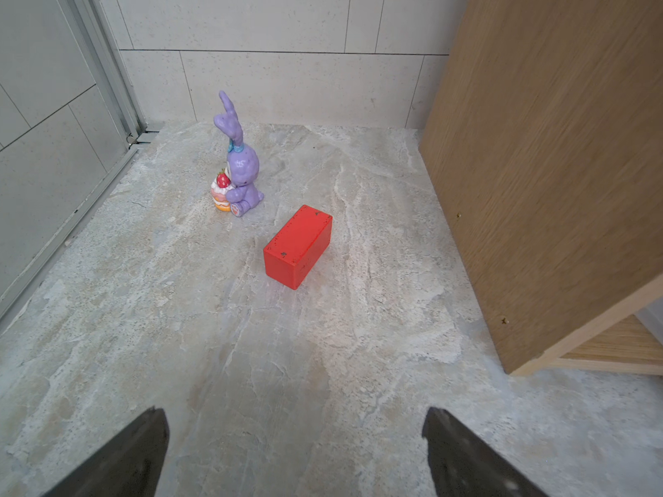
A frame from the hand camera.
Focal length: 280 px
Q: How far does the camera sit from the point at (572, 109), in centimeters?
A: About 15 centimeters
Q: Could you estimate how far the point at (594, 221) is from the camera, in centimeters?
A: About 14 centimeters
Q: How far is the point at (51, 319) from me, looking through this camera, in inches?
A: About 7 inches
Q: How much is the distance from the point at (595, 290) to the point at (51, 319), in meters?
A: About 0.31 meters
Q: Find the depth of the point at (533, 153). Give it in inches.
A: About 7 inches
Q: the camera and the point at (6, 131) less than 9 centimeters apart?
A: Nope
